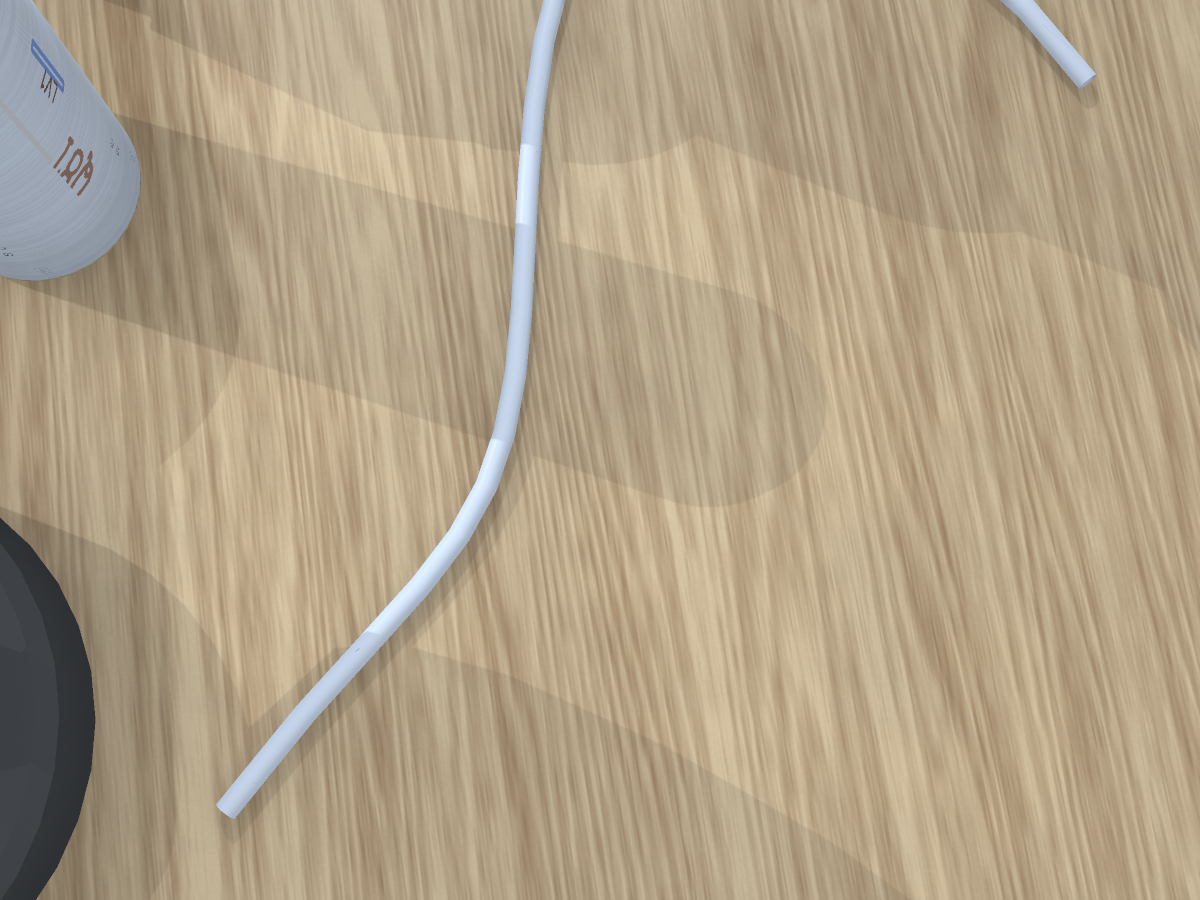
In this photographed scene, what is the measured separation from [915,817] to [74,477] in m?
0.231

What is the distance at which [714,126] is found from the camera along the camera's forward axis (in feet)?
1.358

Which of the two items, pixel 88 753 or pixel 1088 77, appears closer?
pixel 88 753

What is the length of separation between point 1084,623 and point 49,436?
27.2 centimetres

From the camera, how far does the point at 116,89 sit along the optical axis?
41.3cm

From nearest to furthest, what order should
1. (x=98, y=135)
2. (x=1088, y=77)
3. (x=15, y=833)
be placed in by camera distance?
(x=15, y=833) < (x=98, y=135) < (x=1088, y=77)

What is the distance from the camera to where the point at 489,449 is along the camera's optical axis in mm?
390

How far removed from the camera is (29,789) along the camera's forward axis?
342mm

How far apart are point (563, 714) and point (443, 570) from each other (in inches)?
1.86

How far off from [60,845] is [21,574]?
6.7cm

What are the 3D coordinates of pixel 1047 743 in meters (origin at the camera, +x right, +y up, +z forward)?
(0.113, -0.074, 0.382)

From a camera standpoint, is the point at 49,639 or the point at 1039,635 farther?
the point at 1039,635

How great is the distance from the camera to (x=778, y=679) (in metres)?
0.384

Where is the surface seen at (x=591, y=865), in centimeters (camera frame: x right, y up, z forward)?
(-0.2, -10.3, 37.4)

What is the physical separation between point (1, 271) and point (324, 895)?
0.179 meters

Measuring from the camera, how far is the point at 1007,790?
0.379 m

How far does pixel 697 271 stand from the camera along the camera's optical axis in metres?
0.406

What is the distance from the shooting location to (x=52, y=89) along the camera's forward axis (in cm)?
33.6

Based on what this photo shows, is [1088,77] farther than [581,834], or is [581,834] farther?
[1088,77]

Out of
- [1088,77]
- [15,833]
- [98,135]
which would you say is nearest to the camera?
[15,833]

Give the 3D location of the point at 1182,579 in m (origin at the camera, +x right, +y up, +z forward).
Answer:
(0.150, -0.033, 0.391)

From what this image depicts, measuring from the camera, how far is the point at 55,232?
37.3cm

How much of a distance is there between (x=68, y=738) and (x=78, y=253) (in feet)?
0.404
